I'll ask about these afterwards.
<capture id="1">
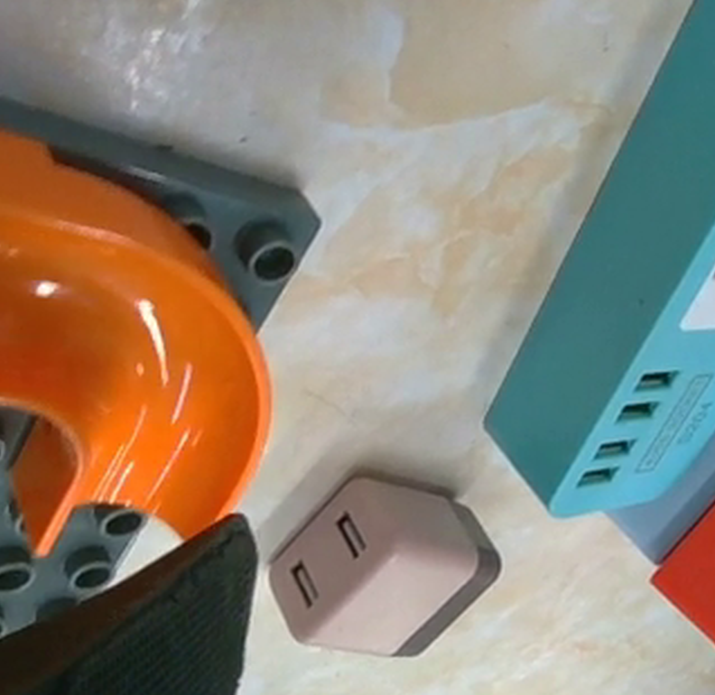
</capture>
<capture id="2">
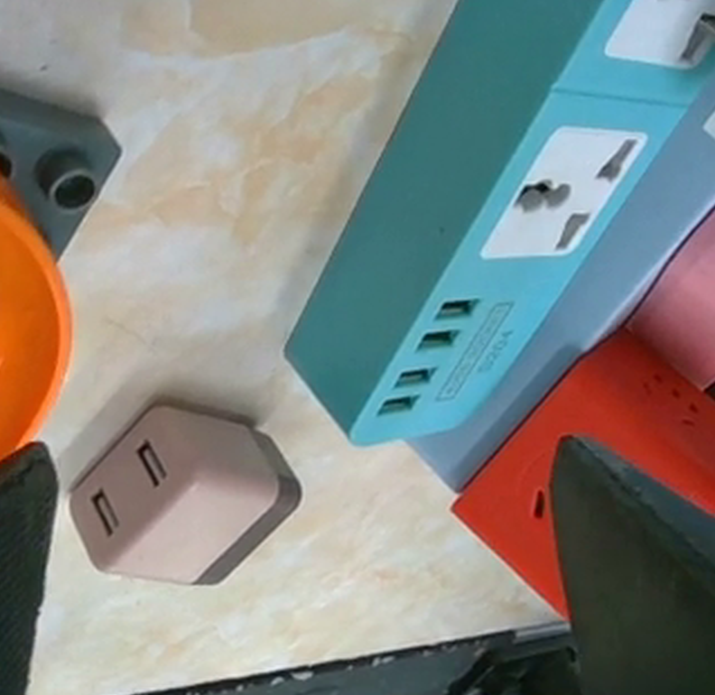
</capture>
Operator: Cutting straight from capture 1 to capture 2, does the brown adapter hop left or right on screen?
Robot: Left.
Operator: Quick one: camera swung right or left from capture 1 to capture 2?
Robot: Right.
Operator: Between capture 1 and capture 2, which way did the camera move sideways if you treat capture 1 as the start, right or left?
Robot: Right.
